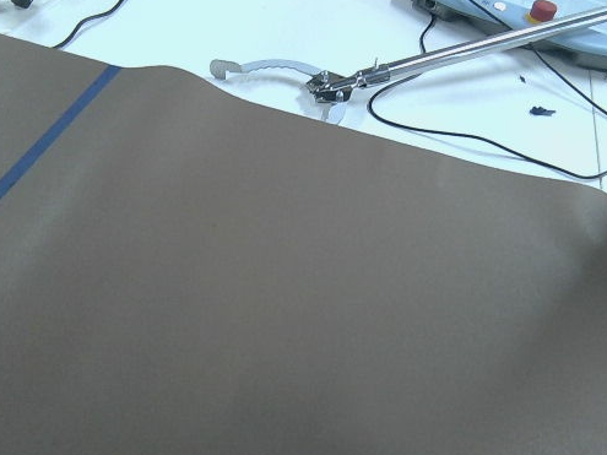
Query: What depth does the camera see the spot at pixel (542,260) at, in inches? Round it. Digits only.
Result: 13
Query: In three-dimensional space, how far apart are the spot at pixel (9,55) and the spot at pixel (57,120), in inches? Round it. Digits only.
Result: 3
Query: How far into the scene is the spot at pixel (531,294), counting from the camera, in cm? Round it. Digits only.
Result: 32
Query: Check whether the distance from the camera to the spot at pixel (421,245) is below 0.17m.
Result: No.
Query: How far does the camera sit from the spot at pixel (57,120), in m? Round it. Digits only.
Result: 0.37
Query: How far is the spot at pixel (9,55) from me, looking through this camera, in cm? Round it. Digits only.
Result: 41
